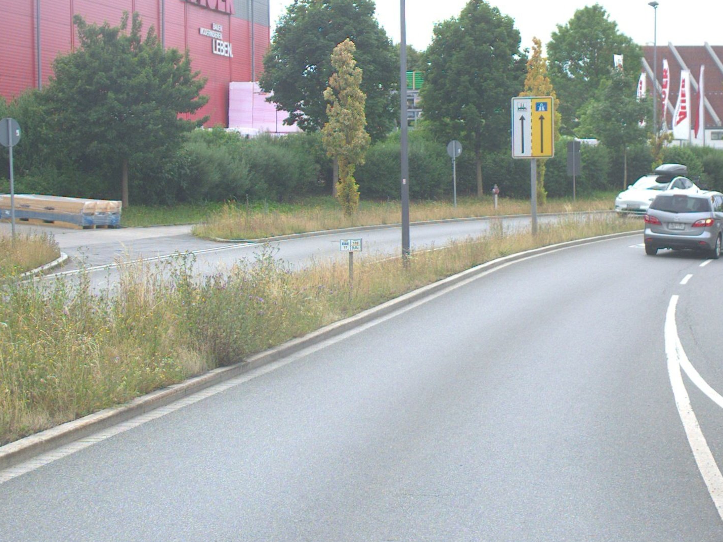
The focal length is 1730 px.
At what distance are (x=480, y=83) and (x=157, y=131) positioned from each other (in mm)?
24055

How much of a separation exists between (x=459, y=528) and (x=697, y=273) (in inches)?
1106

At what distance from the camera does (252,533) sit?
8.69 meters

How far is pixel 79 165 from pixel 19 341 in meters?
47.2

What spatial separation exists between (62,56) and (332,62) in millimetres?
10339

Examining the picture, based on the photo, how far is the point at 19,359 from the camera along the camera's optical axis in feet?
41.9

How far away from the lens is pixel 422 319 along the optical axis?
2319cm

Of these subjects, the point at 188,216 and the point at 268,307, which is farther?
the point at 188,216

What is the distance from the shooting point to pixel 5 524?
8746 mm

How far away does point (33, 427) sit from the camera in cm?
1184

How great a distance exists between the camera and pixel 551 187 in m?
67.7

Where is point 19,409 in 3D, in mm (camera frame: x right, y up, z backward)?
(-2391, -962, -12098)

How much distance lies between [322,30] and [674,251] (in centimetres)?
2861

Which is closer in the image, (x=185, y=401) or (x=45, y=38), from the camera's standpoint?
(x=185, y=401)

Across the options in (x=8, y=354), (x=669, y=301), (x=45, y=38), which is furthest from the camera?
(x=45, y=38)

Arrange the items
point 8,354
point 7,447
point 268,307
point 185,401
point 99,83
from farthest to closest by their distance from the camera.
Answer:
1. point 99,83
2. point 268,307
3. point 185,401
4. point 8,354
5. point 7,447

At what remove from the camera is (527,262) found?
36.9m

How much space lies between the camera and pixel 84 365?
1323cm

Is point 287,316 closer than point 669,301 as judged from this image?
Yes

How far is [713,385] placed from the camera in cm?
1709

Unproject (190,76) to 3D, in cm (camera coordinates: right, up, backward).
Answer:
(-544, 615, -5501)

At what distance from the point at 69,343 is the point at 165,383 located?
35.9 inches

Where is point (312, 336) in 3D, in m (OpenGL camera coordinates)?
(-0.54, -0.72, -19.11)
